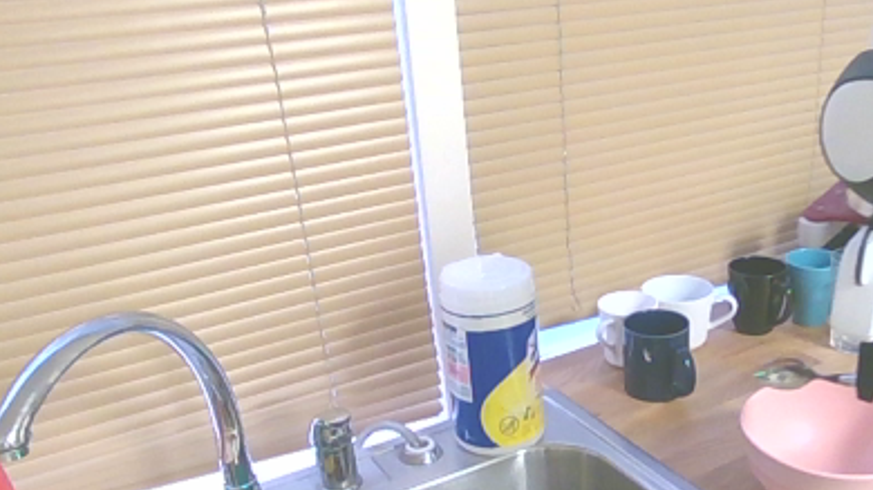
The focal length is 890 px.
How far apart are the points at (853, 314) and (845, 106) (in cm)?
17.5
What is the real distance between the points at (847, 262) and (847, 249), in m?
0.01
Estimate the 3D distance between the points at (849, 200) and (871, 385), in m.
0.18
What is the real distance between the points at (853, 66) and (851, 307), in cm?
18.7
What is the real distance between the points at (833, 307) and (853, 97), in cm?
18.1
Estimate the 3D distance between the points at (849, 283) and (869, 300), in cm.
1.9
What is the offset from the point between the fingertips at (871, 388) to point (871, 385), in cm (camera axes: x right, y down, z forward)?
-0.5, -0.3, -1.3
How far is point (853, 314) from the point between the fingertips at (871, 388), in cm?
15.6
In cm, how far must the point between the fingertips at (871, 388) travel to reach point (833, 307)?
15.7
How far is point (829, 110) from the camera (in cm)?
57.3
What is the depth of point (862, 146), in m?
0.55
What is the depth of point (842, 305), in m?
0.67
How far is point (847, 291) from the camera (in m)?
0.66
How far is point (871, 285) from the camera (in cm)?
65.0
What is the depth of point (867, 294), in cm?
65.4
